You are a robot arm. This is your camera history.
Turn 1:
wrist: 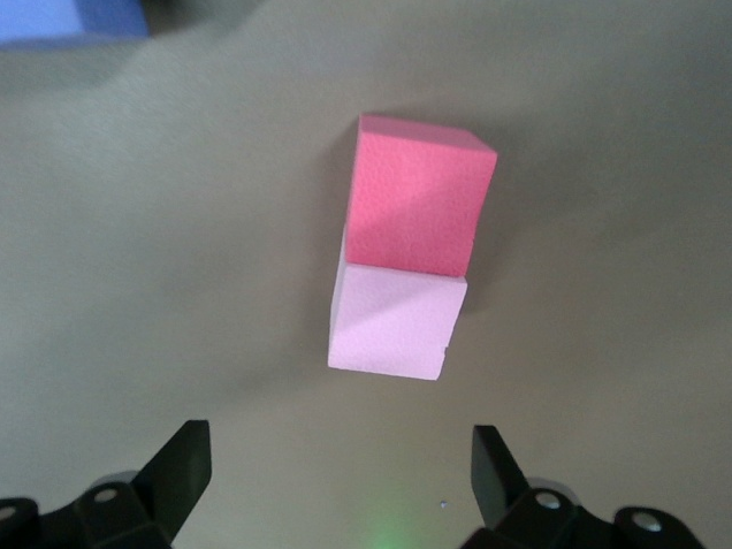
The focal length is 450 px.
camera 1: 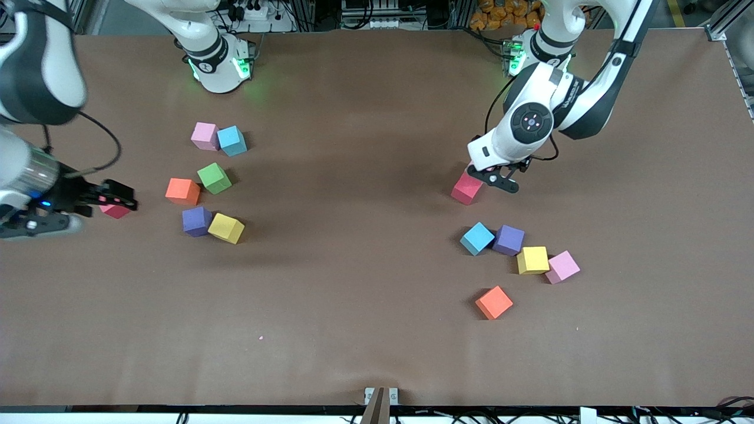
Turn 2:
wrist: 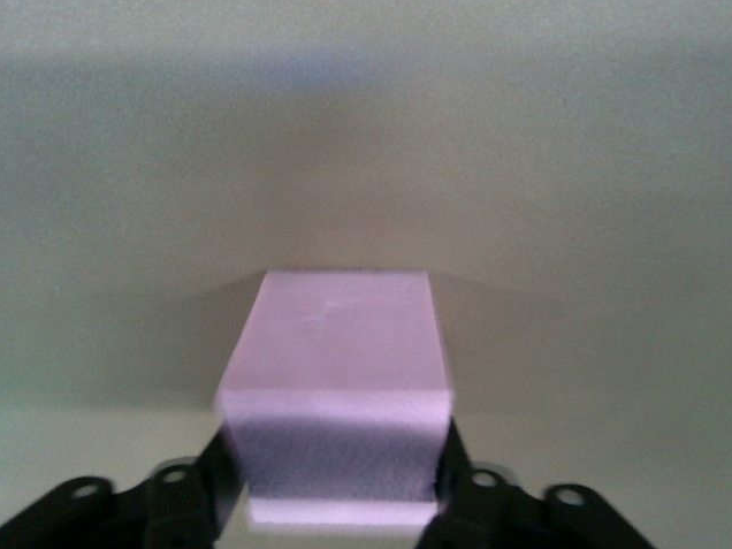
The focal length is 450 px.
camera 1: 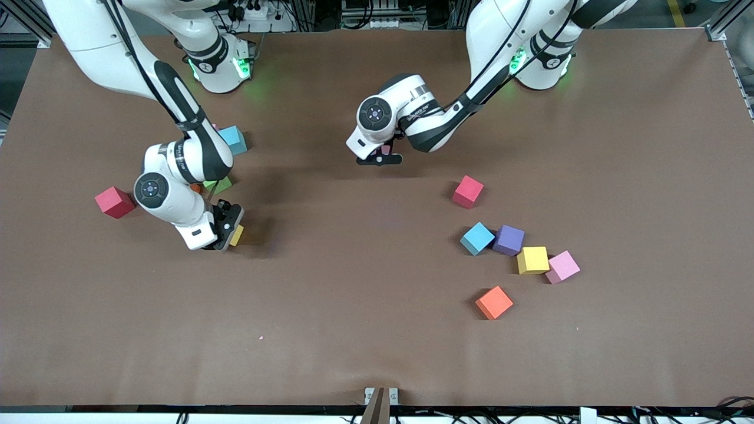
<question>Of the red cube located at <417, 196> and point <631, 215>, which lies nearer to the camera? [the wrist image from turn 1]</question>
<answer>the red cube located at <417, 196></answer>
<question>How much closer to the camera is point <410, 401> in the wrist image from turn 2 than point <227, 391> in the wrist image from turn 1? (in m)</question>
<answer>0.206 m</answer>
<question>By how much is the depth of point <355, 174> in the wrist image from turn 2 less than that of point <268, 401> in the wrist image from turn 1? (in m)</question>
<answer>0.176 m</answer>
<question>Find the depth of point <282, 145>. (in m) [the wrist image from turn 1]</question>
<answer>0.242 m</answer>
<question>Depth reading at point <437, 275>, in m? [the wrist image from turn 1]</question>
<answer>0.213 m</answer>
